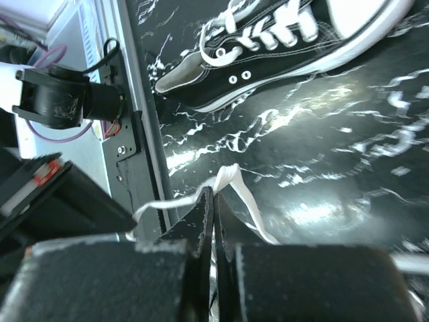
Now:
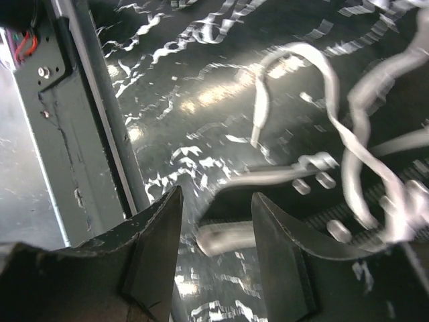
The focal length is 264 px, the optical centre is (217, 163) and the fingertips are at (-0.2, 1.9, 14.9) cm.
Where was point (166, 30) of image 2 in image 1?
[207, 136]
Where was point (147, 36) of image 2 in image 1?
[194, 137]
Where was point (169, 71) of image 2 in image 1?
[207, 165]
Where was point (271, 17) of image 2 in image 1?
[281, 142]
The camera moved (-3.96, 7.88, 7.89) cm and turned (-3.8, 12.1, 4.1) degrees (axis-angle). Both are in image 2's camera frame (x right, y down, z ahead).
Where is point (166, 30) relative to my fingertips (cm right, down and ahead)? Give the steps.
Same point in image 1: (207, 136)
Lens distortion: small
Corrected for the turn = (207, 136) rotated by (3.8, -12.1, -4.1) degrees = (147, 120)
Parallax in y = 120 - 30 = 90 px
Pixels from centre = 120 - 163 = -43 px
Depth = (focal length * move down - pixels from centre * move ahead) / parallax = (264 * 7.88 - (-43) * 7.89) / 90 = (2080.32 - (-339.27)) / 90 = 2419.59 / 90 = 26.9 cm
Right of the camera = (x - centre x) * depth / focal length = (166 - 217) * 26.9 / 264 = -5.2 cm
Down from the camera = (y - centre y) * depth / focal length = (30 - 163) * 26.9 / 264 = -13.6 cm
Offset = (right, down, depth) - fingertips = (-5.2, -13.6, 26.9) - (-0.2, 1.9, 14.9) = (-5.0, -15.5, 12.0) cm
Is that point where the fingertips would close? no
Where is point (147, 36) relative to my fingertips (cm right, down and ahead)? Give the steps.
Same point in image 1: (194, 137)
Lens distortion: small
Corrected for the turn = (194, 137) rotated by (3.8, -12.1, -4.1) degrees = (133, 121)
Parallax in y = 121 - 36 = 85 px
Pixels from centre = 121 - 163 = -42 px
Depth = (focal length * move down - pixels from centre * move ahead) / parallax = (264 * 7.88 - (-42) * 7.89) / 85 = (2080.32 - (-331.38)) / 85 = 2411.7 / 85 = 28.4 cm
Right of the camera: about -7.6 cm
Down from the camera: about -13.9 cm
Offset = (right, down, depth) - fingertips = (-7.6, -13.9, 28.4) - (-0.2, 1.9, 14.9) = (-7.4, -15.8, 13.5) cm
Is that point where the fingertips would close? no
